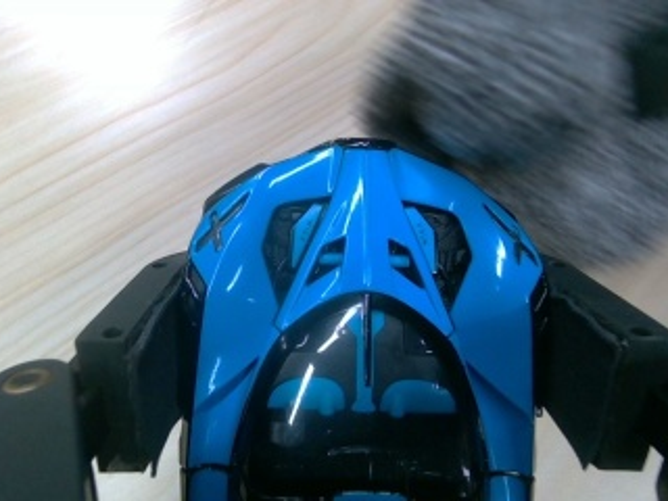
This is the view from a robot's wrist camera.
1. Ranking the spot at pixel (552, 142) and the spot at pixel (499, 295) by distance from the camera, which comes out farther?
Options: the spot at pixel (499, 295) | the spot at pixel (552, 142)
the spot at pixel (552, 142)
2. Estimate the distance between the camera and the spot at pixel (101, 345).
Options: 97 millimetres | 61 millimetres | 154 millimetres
61 millimetres
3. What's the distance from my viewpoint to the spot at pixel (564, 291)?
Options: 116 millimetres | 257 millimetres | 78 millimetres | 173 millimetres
78 millimetres
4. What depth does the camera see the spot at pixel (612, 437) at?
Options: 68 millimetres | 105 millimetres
68 millimetres
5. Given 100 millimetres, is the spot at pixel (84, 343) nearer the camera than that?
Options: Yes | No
Yes
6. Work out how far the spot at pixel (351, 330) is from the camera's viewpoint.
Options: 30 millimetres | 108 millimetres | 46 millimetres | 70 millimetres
70 millimetres
